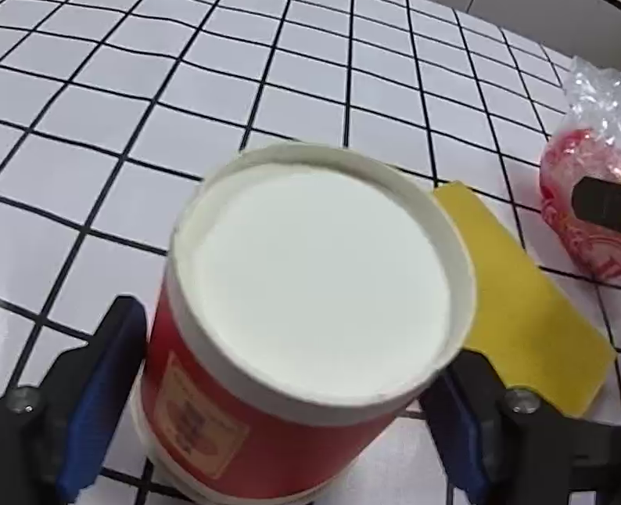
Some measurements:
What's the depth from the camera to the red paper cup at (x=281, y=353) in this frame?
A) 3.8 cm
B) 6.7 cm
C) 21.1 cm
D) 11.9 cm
B
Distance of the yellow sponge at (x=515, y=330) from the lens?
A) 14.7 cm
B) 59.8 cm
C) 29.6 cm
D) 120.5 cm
A
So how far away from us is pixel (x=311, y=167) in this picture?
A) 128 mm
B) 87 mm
B
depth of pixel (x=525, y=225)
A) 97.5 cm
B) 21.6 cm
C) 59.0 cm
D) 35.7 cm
B
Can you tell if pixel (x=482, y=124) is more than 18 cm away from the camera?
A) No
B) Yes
B
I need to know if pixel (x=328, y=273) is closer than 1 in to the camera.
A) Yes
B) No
B
